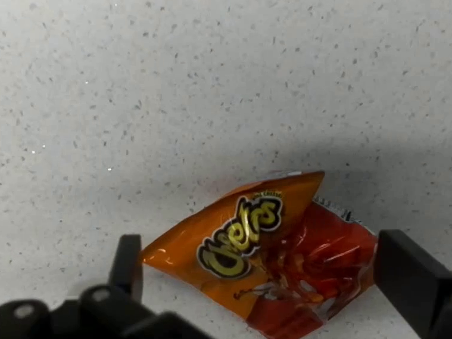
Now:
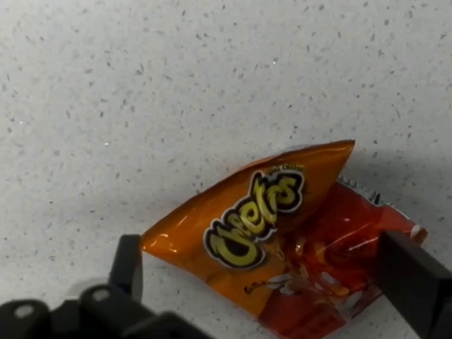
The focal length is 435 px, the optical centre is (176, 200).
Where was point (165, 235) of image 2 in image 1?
[163, 250]
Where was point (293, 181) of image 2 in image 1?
[273, 205]
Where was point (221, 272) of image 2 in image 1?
[213, 281]
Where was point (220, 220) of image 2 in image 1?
[211, 238]
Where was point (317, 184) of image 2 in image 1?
[294, 207]
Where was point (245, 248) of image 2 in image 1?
[233, 261]
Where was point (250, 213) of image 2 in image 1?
[236, 233]
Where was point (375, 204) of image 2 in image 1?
[346, 220]
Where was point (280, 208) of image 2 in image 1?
[262, 228]
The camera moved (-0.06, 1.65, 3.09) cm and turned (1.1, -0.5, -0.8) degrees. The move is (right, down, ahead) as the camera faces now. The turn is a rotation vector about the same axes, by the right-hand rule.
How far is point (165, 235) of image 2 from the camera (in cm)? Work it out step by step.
Same point in image 1: (163, 250)
Lens distortion: small
Without the rotation = (163, 250) rotated by (-1.1, 0.5, 0.8) degrees = (166, 258)
Shift in y = 258 - 235 = 23 px
Pixels from centre = 258 - 200 = 58 px
Depth = (focal length * move down - pixels from centre * move ahead) / shift = (435 * 1.65 - 58 * 3.09) / 23 = (717.75 - 179.22) / 23 = 538.53 / 23 = 23.4 cm
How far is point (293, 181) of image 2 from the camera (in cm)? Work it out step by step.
Same point in image 1: (273, 205)
Lens distortion: small
Without the rotation = (273, 205) rotated by (-1.1, 0.5, 0.8) degrees = (277, 215)
Shift in y = 215 - 181 = 34 px
Pixels from centre = 215 - 200 = 15 px
Depth = (focal length * move down - pixels from centre * move ahead) / shift = (435 * 1.65 - 15 * 3.09) / 34 = (717.75 - 46.35) / 34 = 671.4 / 34 = 19.7 cm
